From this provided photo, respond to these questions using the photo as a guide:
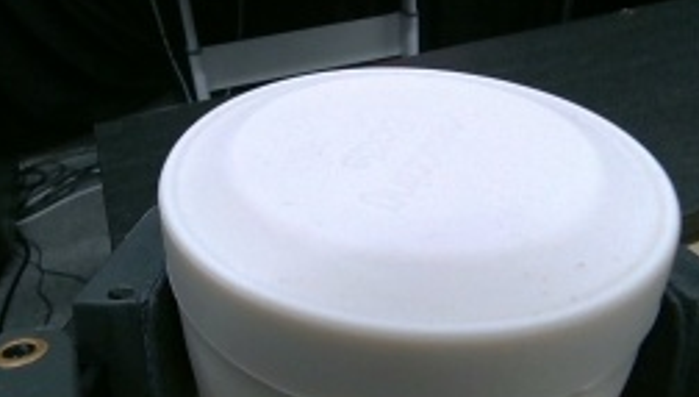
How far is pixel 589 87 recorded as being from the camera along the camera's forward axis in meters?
0.281

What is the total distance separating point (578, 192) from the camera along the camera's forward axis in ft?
0.233

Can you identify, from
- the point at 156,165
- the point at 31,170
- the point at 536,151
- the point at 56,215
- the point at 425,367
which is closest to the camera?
the point at 425,367

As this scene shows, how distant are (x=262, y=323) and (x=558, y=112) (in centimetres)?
5.4

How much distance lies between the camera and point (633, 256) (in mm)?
63

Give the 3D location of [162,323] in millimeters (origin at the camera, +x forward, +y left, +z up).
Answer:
(74, 23, -15)

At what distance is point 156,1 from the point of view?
6.287 ft

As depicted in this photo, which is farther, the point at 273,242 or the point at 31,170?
the point at 31,170

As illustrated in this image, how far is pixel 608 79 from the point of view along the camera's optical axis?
11.39 inches

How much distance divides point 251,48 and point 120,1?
45.7 cm

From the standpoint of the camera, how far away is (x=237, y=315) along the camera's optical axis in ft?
0.196

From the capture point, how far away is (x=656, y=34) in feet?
1.132

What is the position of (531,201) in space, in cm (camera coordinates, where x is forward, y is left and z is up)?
(7.0, -2.1, 0.0)

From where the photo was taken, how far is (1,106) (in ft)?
6.263

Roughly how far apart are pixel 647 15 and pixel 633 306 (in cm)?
37.6

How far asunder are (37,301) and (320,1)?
47.50 inches

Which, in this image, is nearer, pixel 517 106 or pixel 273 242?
pixel 273 242

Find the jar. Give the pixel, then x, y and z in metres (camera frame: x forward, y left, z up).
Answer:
(420, 290), at (0.058, -0.007, -0.009)
